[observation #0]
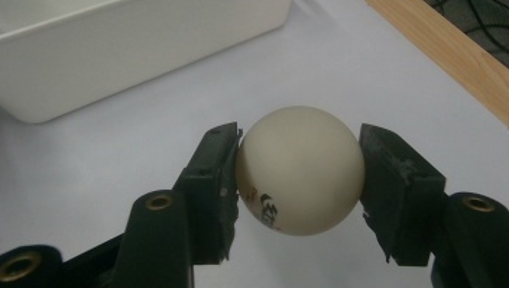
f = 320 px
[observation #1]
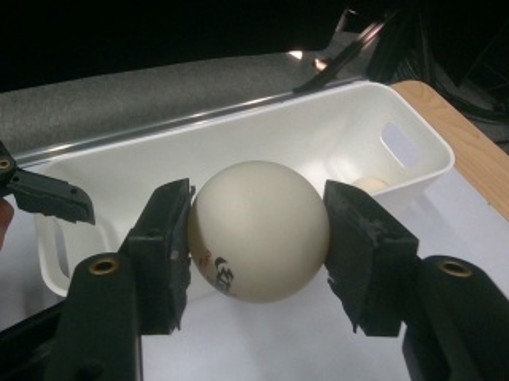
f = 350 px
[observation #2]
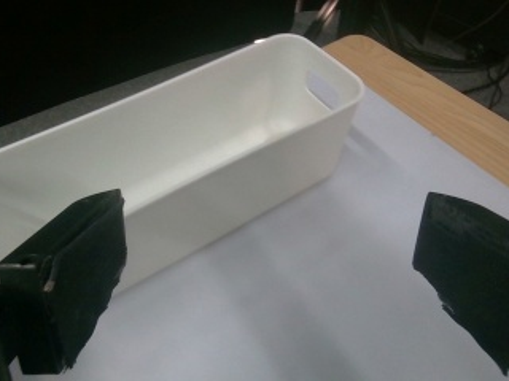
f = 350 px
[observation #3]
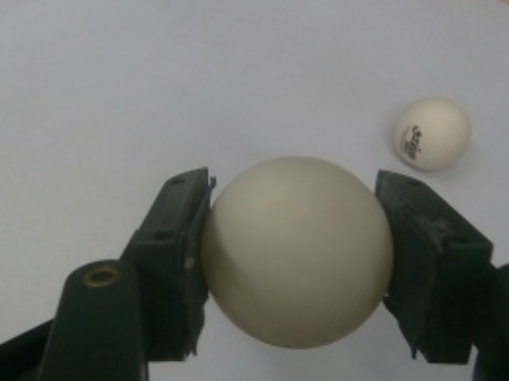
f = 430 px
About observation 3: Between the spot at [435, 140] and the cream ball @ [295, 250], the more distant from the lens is the spot at [435, 140].
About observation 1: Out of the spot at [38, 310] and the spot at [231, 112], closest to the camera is the spot at [38, 310].
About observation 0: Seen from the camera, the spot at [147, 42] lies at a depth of 25 cm.
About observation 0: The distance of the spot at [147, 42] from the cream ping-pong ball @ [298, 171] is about 21 cm.
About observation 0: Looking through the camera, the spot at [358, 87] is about 30 cm away.
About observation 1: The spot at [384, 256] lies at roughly 7 cm from the camera.
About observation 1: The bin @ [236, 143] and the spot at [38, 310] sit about 20 cm from each other.
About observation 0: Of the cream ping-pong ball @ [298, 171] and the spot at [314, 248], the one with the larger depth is the spot at [314, 248].
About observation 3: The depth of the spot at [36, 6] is 32 cm.
